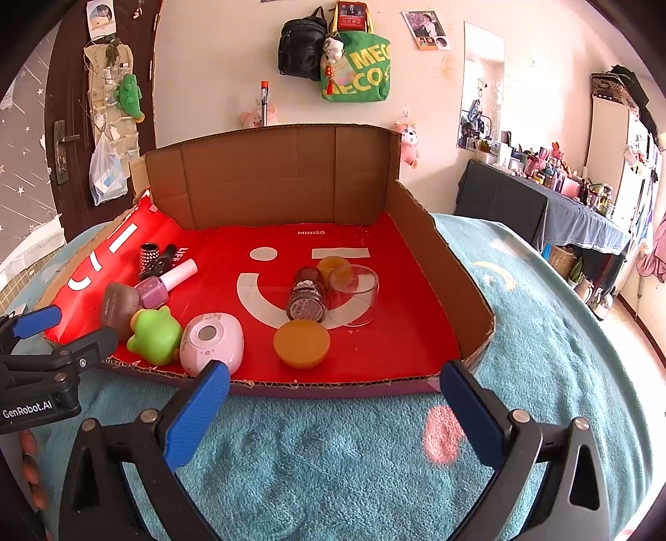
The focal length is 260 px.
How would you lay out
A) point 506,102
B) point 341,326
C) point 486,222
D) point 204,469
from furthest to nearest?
point 506,102 > point 486,222 > point 341,326 > point 204,469

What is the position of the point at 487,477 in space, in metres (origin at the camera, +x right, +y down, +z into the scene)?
(0.091, 0.111, 0.099)

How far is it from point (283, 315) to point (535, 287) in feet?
1.01

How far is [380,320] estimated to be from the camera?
0.662 feet

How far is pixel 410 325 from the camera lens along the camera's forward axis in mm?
191

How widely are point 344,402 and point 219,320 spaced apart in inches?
3.98

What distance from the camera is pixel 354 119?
3.603 ft

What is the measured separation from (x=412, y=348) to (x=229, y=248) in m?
0.23

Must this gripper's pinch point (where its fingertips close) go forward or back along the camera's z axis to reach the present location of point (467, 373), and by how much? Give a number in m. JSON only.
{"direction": "back", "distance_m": 0.042}

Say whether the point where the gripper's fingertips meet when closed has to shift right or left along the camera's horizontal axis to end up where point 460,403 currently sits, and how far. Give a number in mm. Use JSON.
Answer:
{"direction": "right", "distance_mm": 48}

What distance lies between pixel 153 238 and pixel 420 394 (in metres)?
0.36

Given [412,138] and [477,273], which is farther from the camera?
[412,138]

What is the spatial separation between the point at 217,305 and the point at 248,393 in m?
0.10

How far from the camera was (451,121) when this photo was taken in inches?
42.98

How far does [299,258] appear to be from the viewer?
0.925ft

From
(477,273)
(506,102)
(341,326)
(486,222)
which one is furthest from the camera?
(506,102)

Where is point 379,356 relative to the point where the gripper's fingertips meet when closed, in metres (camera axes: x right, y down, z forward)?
(0.031, 0.011, 0.045)

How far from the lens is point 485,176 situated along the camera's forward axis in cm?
108.4

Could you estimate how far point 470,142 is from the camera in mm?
1162

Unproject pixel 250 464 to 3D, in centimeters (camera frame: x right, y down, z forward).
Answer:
(-4.6, 9.8, 11.2)

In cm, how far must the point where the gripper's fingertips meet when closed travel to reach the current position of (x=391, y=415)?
5.6

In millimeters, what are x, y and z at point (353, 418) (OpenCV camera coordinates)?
(12, 79, 141)

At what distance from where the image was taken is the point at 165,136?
40.69 inches

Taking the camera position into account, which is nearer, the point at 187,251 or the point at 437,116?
the point at 187,251

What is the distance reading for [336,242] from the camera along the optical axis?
1.017ft

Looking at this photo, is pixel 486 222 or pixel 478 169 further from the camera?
pixel 478 169
